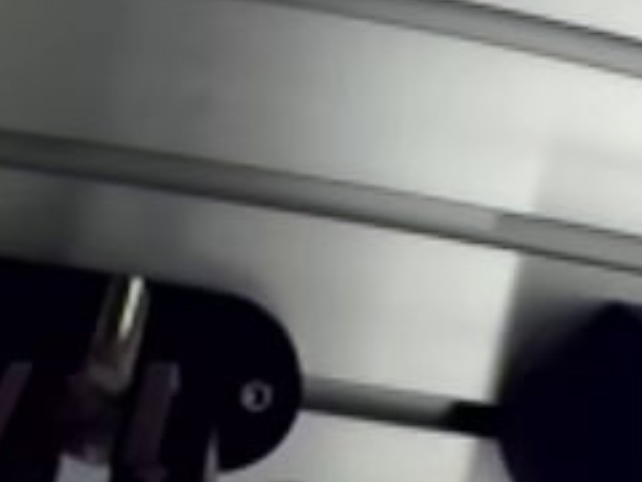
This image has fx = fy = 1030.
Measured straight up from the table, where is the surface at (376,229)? 0.0 cm.
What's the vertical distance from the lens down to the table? 25.2 cm.
